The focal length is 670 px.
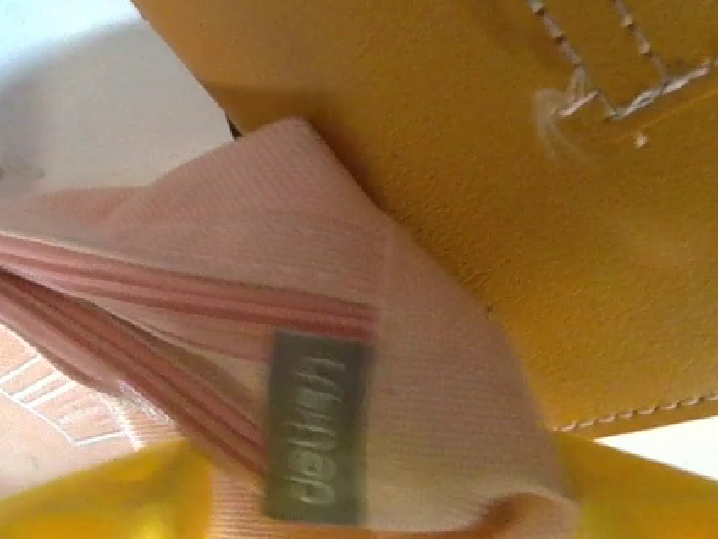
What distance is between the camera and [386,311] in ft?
0.260

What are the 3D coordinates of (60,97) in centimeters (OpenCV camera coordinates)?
(-5.9, -3.4, 12.8)

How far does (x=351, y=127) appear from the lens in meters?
0.086

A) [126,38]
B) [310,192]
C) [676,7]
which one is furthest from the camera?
[126,38]

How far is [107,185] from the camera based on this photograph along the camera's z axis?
139 mm

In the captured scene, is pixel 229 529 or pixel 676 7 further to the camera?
pixel 229 529

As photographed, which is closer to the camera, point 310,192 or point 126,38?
point 310,192

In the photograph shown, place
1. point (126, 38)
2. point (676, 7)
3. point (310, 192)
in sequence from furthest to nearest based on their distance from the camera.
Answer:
point (126, 38), point (310, 192), point (676, 7)

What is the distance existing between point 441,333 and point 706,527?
0.034 metres

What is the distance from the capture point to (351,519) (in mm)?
78

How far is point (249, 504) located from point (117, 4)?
0.082 metres

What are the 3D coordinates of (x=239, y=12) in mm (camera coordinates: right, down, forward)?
(-15, -33, 84)

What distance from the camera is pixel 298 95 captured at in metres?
0.087

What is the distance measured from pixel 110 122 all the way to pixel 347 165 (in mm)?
61

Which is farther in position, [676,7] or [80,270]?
[80,270]

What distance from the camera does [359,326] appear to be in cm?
7.8

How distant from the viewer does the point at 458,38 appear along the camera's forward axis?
74 mm

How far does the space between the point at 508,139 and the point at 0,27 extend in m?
0.102

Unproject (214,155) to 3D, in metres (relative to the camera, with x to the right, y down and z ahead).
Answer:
(-0.019, -0.015, 0.089)

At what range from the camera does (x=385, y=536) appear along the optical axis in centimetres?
8.5

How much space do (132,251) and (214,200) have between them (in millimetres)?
12

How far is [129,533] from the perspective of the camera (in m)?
0.068

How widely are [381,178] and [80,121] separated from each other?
0.242 ft
